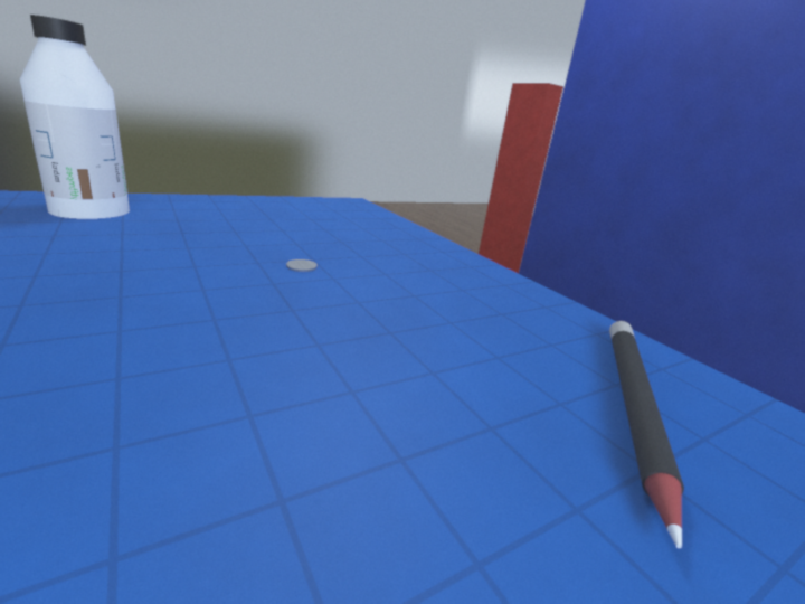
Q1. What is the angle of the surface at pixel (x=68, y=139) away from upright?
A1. 0°

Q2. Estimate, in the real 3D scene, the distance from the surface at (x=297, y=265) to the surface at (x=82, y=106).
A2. 20 cm

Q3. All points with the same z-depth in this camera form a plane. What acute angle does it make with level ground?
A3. 67°

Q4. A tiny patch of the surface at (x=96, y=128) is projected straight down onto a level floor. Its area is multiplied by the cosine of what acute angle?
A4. 90°

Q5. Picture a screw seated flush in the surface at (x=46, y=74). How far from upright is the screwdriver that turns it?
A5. 61°

